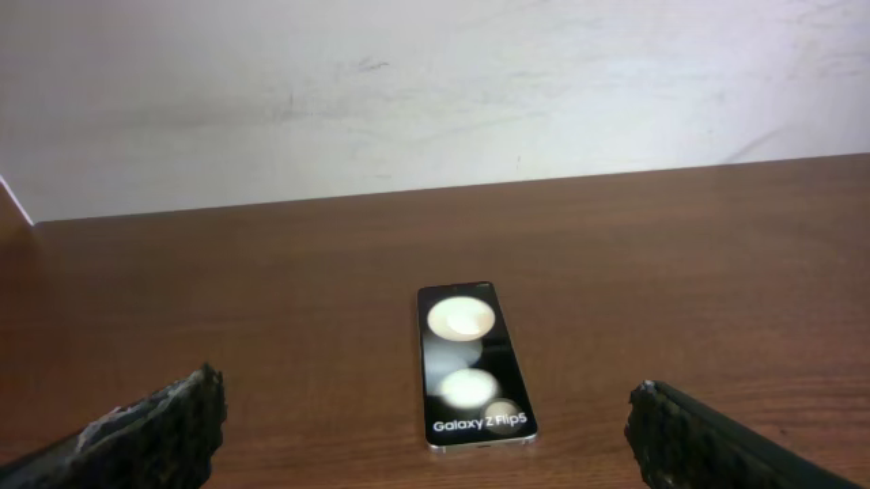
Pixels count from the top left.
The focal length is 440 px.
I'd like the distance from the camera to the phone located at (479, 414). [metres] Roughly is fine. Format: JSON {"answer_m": 0.29}
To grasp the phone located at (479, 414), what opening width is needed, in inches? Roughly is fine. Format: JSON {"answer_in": 3}
